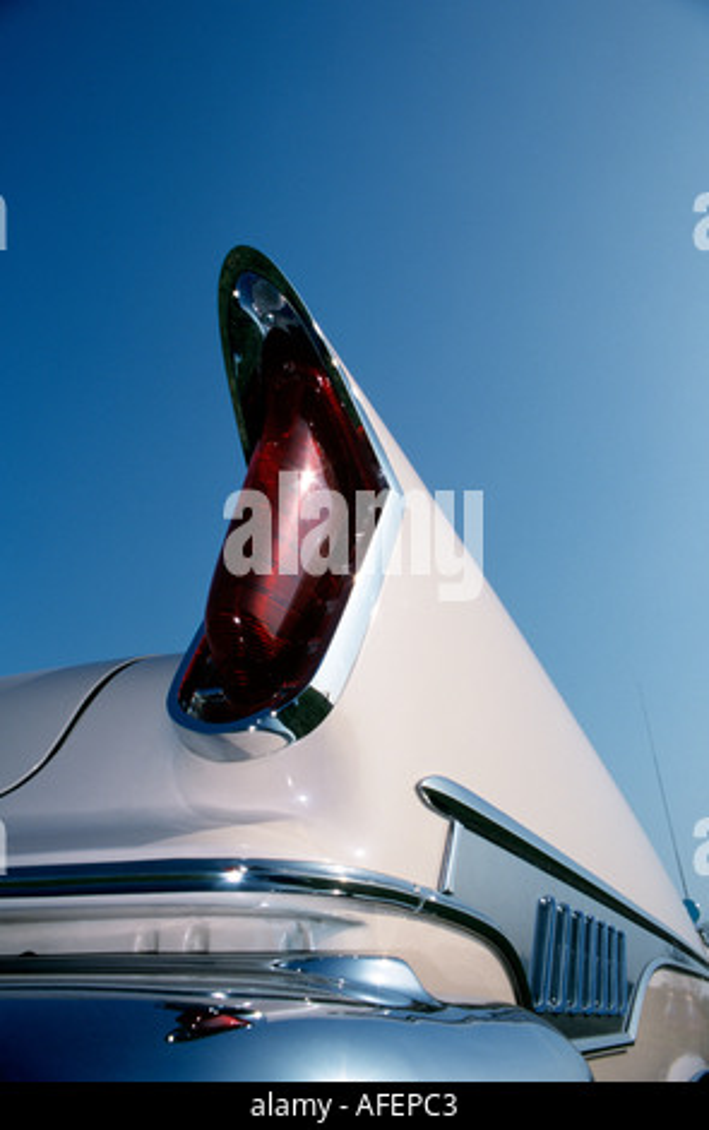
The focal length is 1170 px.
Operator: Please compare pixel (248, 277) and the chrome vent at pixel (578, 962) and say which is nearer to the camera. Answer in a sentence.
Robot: Out of pixel (248, 277) and the chrome vent at pixel (578, 962), closest to the camera is pixel (248, 277).
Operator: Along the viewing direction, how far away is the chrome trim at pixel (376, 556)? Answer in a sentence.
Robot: Measured from the camera, the chrome trim at pixel (376, 556) is 804 mm away.
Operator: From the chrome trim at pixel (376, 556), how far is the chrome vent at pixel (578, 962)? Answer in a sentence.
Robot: Measured in 3D, the distance from the chrome trim at pixel (376, 556) to the chrome vent at pixel (578, 962) is 410 mm.
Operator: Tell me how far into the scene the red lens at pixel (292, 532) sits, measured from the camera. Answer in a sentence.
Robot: The depth of the red lens at pixel (292, 532) is 802 mm.
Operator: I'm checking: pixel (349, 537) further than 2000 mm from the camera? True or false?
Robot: false
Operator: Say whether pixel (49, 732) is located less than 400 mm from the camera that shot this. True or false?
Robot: false
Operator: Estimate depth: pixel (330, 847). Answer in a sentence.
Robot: Seen from the camera, pixel (330, 847) lies at a depth of 723 mm.
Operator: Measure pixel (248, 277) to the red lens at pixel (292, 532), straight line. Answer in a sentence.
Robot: distance from pixel (248, 277) to the red lens at pixel (292, 532) is roughly 181 mm
